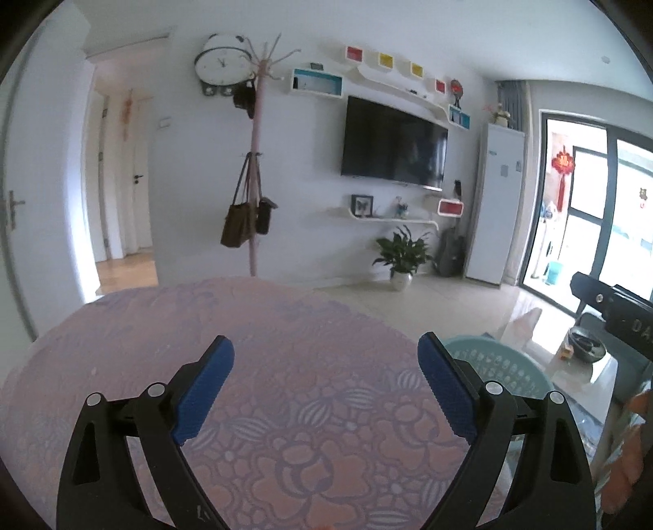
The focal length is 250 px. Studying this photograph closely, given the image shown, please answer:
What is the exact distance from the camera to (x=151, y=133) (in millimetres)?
1142

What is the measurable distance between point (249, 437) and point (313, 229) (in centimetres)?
173.8

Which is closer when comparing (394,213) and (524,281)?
(394,213)

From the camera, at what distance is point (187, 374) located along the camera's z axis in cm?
7.5

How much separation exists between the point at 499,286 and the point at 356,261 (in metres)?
1.698

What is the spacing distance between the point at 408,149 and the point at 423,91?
0.641 meters

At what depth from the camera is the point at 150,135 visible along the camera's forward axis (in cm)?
114.3

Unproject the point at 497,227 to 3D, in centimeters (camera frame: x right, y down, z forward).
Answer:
(176.1, -43.6, 214.1)

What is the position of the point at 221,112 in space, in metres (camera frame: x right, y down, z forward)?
(-0.671, -1.002, 1.270)

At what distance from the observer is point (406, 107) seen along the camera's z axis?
5.693ft

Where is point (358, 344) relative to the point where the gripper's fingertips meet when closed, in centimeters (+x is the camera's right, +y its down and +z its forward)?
(3.6, 5.1, 14.7)

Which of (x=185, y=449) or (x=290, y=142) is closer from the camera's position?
(x=185, y=449)

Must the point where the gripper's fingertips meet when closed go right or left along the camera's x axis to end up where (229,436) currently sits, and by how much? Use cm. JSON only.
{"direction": "left", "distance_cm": 7.7}

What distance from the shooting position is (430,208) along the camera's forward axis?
214.7 centimetres

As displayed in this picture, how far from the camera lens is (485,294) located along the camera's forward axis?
2122mm

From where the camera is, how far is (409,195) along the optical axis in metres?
2.067

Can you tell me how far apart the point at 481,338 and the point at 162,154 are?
1.805 meters

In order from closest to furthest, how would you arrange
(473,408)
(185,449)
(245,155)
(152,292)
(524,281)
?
(473,408)
(185,449)
(152,292)
(245,155)
(524,281)

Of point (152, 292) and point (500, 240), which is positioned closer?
point (152, 292)

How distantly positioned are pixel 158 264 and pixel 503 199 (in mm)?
3091

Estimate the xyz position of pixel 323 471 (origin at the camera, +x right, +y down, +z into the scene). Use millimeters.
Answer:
(-2, 146, 138)

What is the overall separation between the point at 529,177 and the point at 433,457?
3.044 metres

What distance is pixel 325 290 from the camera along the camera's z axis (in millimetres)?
1998

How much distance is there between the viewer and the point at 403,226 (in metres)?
2.143

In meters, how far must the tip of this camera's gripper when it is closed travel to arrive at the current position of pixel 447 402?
0.072

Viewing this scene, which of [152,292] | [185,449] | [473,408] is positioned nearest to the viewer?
[473,408]

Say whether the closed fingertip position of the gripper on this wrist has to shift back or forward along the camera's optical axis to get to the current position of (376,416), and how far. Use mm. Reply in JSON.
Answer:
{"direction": "forward", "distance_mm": 57}
